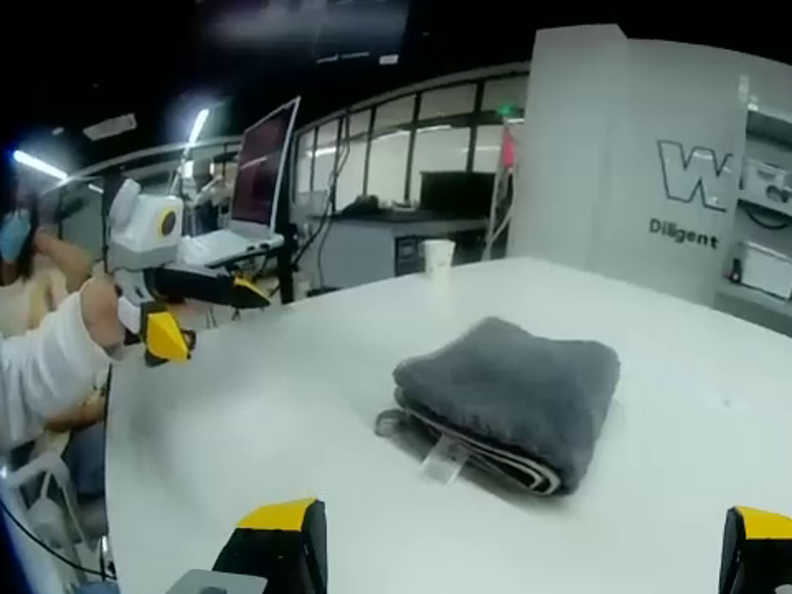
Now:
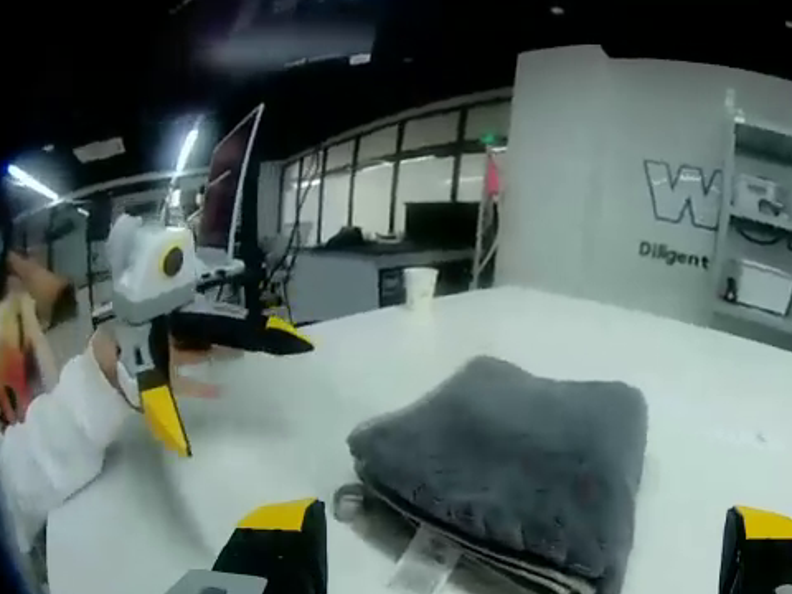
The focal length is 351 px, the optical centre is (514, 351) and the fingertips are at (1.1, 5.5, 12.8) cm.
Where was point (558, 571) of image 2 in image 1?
[533, 461]
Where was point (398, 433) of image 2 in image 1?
[429, 368]
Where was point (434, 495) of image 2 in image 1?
[454, 408]
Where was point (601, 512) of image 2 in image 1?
[566, 422]
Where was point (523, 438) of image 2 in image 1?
[519, 375]
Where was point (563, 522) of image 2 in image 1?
[540, 427]
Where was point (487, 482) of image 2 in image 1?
[491, 401]
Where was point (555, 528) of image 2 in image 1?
[534, 430]
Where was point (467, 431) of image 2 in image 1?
[479, 368]
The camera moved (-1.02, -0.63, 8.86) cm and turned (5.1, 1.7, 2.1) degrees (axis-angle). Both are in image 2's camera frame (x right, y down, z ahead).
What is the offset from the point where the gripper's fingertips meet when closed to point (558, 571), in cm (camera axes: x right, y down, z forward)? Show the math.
Match in image 1: (533, 461)
Lens distortion: too large to triangulate
Depth ≈ 14.1 cm
Right of the camera ≈ 2.1 cm
Down from the camera ≈ 10.4 cm
Offset = (right, down, depth) - fingertips = (2.1, 10.4, 14.1) - (1.1, 5.5, 12.8) = (1.0, 4.9, 1.3) cm
If I closed now, would that point be between the fingertips? no
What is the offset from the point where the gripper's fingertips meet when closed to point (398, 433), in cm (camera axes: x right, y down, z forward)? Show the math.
Match in image 1: (429, 368)
Lens distortion: too large to triangulate
Depth ≈ 19.7 cm
Right of the camera ≈ -6.9 cm
Down from the camera ≈ 4.9 cm
Offset = (right, down, depth) - fingertips = (-6.9, 4.9, 19.7) - (1.1, 5.5, 12.8) = (-8.0, -0.6, 6.9) cm
If I closed now, would that point be between the fingertips? no
